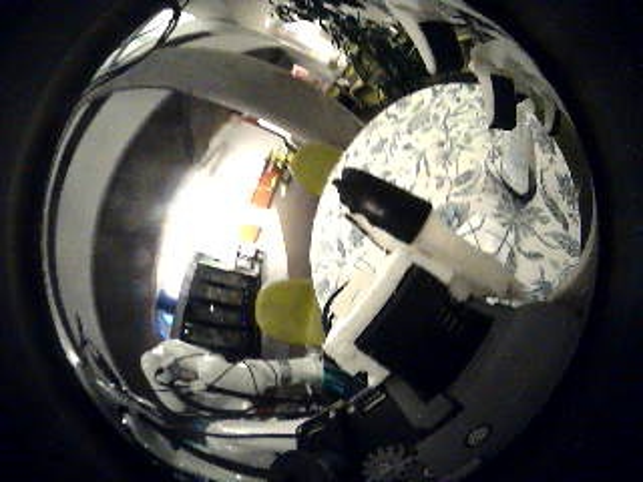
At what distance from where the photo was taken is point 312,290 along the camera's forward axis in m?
1.11

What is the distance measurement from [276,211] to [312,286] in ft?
13.32

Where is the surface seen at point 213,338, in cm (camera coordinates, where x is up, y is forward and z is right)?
(-220.4, 250.1, -230.9)

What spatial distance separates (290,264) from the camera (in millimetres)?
2776

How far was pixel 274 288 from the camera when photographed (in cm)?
101.6

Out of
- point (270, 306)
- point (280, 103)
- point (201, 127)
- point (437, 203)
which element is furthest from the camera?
point (201, 127)

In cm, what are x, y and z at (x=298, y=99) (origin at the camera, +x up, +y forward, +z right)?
(137.1, 117.3, -21.4)

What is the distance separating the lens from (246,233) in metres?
5.47

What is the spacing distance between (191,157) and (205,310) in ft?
10.45

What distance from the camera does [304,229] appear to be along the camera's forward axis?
8.768 feet

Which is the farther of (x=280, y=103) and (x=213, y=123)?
(x=213, y=123)

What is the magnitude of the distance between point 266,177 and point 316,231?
212.97 inches

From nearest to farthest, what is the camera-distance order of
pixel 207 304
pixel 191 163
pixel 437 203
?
pixel 437 203, pixel 191 163, pixel 207 304

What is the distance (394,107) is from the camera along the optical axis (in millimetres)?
477

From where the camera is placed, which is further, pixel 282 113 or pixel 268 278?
pixel 268 278

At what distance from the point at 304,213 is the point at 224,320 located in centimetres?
303.3

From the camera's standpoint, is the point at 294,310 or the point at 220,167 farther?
the point at 220,167

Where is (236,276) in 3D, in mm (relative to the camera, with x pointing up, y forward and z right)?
(-1025, 3675, -2218)

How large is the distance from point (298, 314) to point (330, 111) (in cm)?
192.6

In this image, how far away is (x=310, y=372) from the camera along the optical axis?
464 mm

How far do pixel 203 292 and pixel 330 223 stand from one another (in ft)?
12.59

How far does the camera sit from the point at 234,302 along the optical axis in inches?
128.46

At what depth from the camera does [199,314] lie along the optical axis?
2601mm
